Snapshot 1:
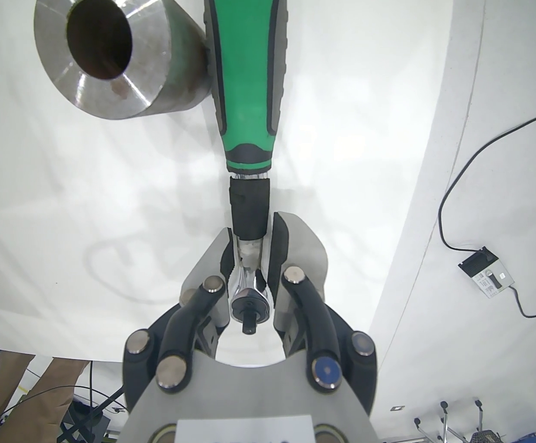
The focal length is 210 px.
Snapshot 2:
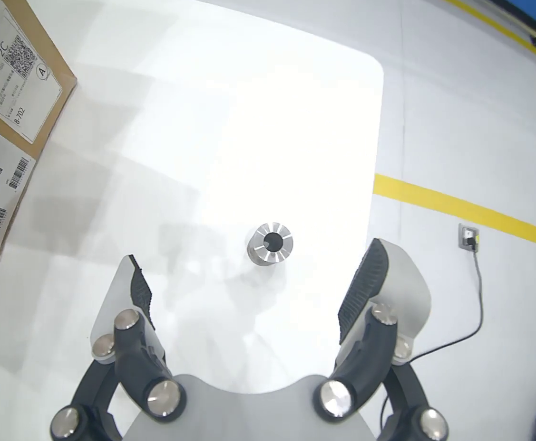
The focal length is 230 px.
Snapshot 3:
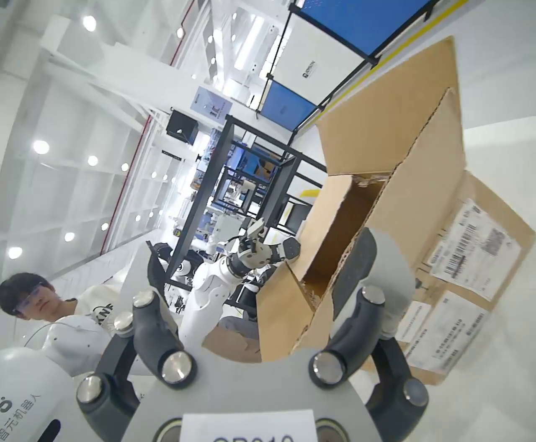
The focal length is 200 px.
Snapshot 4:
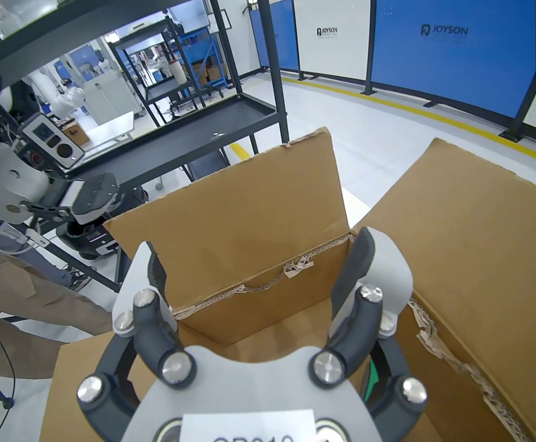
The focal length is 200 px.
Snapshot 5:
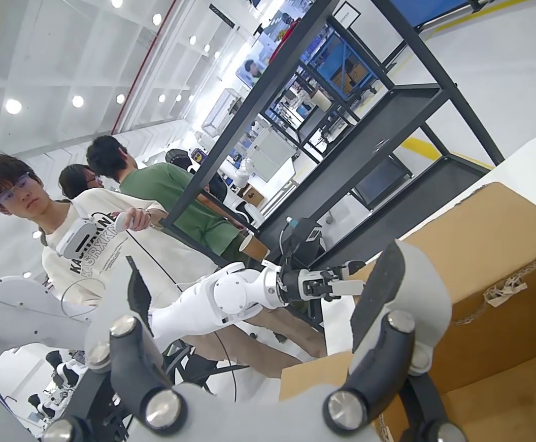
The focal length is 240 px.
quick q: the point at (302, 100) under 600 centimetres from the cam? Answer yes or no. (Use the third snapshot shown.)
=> yes
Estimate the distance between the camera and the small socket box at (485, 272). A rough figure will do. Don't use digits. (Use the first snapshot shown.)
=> eighty-one centimetres
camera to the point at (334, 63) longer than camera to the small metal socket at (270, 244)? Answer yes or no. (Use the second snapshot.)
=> yes
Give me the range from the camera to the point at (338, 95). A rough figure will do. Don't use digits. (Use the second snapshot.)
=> thirty-three centimetres
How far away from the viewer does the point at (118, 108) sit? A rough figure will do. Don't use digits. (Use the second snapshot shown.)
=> twenty-seven centimetres
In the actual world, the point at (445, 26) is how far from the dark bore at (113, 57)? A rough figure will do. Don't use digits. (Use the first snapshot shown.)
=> thirteen centimetres
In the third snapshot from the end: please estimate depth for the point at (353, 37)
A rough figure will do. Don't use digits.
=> one hundred eighty-eight centimetres
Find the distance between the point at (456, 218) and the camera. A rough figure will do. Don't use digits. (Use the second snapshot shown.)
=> one hundred six centimetres
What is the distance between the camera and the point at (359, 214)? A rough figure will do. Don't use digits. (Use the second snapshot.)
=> twenty-nine centimetres
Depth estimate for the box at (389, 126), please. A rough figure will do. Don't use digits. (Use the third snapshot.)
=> twenty-four centimetres
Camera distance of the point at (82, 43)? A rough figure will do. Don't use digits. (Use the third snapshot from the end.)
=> three hundred five centimetres
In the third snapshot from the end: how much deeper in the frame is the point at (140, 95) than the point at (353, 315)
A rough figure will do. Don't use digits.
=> three hundred fifty-two centimetres
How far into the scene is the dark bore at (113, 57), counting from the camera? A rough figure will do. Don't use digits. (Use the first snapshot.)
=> six centimetres
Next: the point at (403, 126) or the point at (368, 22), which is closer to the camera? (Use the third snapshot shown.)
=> the point at (403, 126)
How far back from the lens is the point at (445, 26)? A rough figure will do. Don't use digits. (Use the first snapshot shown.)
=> eight centimetres
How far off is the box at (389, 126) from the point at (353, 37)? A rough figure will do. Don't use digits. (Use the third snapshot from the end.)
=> two hundred fifty-one centimetres
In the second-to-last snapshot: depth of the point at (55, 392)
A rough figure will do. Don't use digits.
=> seventeen centimetres
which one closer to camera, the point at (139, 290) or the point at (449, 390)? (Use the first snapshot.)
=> the point at (139, 290)
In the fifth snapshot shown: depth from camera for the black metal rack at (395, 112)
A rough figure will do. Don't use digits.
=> sixty-eight centimetres
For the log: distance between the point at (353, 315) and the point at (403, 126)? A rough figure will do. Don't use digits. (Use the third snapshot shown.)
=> twenty-four centimetres
